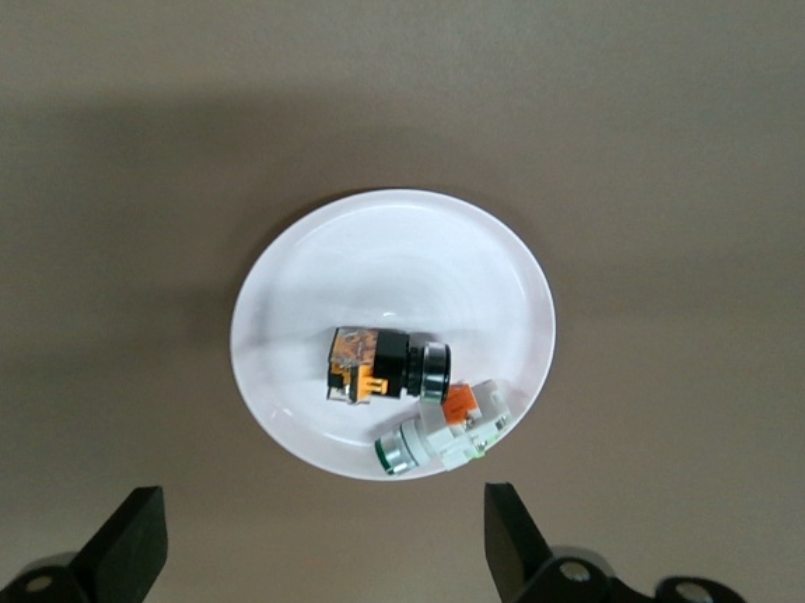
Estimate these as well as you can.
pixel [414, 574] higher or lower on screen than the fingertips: lower
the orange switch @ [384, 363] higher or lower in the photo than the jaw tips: higher
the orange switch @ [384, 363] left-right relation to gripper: right
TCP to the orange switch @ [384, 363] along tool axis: 130 millimeters
